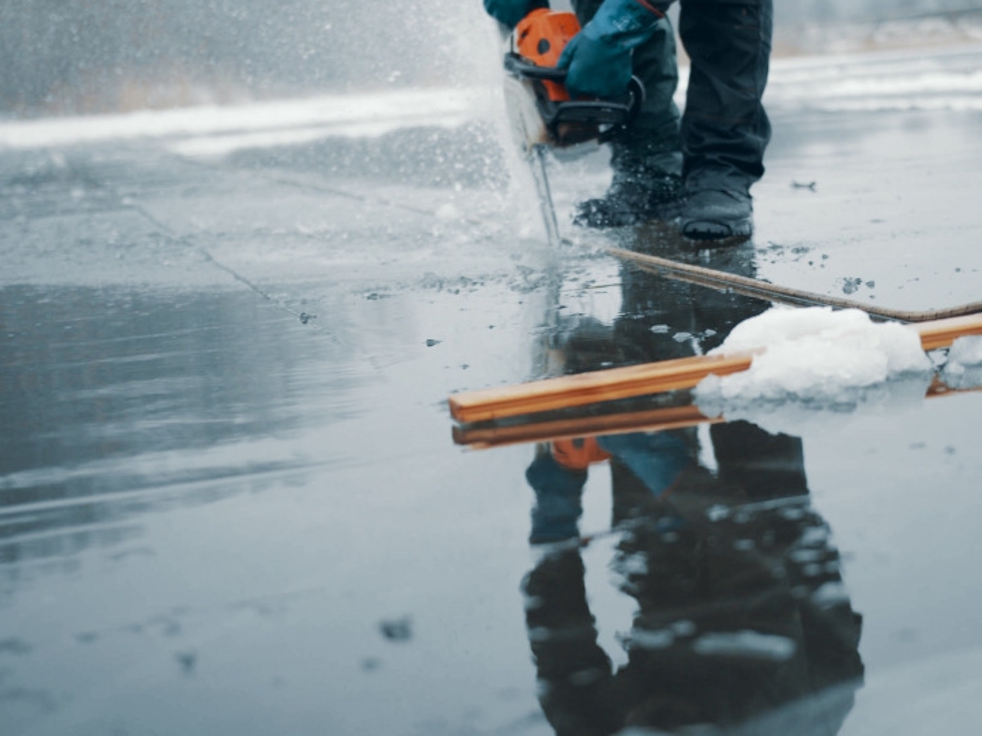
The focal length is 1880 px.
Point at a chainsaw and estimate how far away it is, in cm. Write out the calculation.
Position in the image: (553, 100)
Edges: (540, 10), (559, 239)
Size in pixels = √((559 - 540)² + (239 - 10)²) = 230 px
Real size ≈ 47.1 cm
Depth = focal length × real size / size in pixels = 1880 × 47.1 / 230 = 385.0 cm
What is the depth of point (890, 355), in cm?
272.2
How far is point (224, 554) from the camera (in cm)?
235.1
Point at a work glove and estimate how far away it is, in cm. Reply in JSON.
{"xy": [608, 45], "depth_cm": 373.4}
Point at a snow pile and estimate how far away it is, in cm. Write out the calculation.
Position in the image: (813, 357)
Edges: (696, 387), (920, 344)
Size in pixels = √((920 - 696)² + (387 - 344)²) = 228 px
Real size ≈ 32.7 cm
Depth = focal length × real size / size in pixels = 1880 × 32.7 / 228 = 269.6 cm
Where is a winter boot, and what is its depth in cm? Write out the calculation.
Position in the image: (636, 191)
Edges: (576, 224), (681, 166)
Size in pixels = √((681 - 576)² + (224 - 166)²) = 120 px
Real size ≈ 27.8 cm
Depth = focal length × real size / size in pixels = 1880 × 27.8 / 120 = 435.5 cm
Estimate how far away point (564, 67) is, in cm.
378.5
